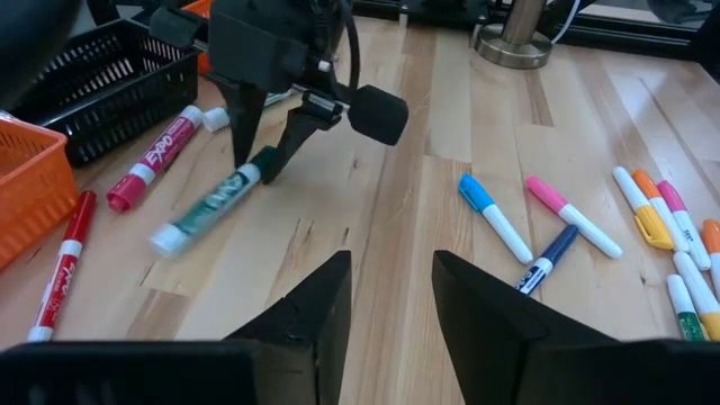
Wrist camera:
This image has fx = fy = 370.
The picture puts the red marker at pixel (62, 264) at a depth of 22.7 cm.
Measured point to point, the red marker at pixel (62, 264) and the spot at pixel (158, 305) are 6.7 cm apart.
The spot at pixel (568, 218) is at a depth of 28.4 cm.
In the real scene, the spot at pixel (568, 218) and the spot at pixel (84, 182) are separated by 38.3 cm, point to point.
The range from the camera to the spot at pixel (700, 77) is 47.2 cm.
